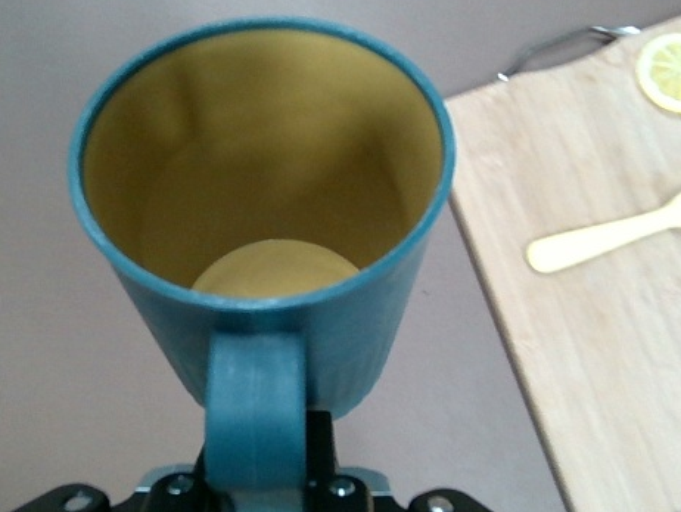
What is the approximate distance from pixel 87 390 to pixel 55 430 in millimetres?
37

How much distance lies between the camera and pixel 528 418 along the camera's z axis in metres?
0.420

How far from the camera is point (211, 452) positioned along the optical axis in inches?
3.94

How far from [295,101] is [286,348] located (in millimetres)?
70

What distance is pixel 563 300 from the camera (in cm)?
41.3

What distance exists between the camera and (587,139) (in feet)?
1.384

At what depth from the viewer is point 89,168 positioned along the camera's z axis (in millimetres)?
112

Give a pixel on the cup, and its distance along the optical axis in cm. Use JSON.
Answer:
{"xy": [261, 183], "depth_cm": 16.8}

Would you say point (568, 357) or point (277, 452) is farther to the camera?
point (568, 357)

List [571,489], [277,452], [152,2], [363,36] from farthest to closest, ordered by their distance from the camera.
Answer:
1. [152,2]
2. [571,489]
3. [363,36]
4. [277,452]

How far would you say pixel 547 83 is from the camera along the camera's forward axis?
42.4 cm

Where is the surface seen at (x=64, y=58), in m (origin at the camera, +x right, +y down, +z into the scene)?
(-0.215, -0.154, 0.430)

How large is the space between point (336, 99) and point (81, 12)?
38.7cm

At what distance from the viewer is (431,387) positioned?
42.1 centimetres

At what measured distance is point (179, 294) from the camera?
3.81 inches

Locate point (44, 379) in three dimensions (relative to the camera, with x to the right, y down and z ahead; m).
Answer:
(-0.219, 0.092, 0.411)

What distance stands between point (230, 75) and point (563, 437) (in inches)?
14.47

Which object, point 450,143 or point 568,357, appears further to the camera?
point 568,357
